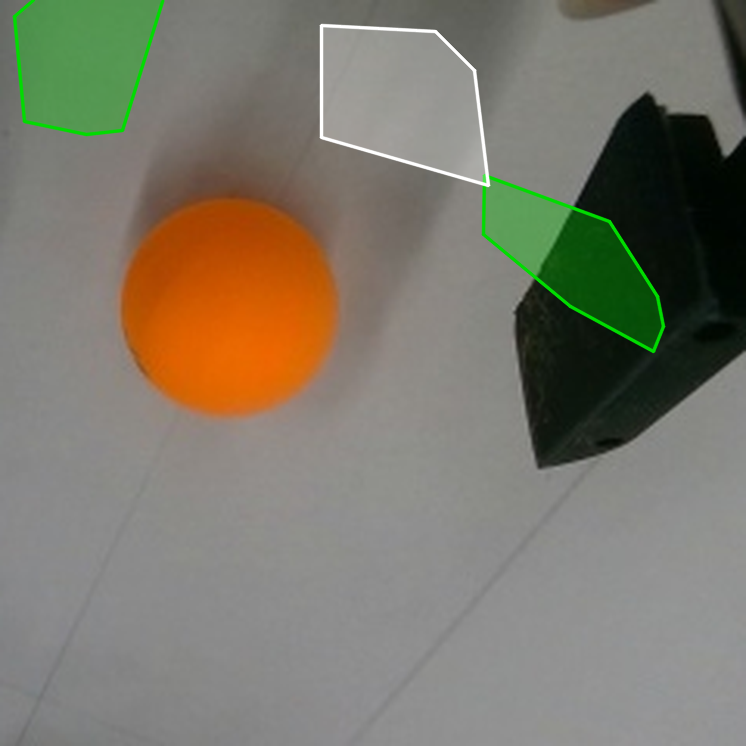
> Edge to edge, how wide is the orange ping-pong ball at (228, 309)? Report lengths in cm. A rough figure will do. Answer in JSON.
{"answer_cm": 4}
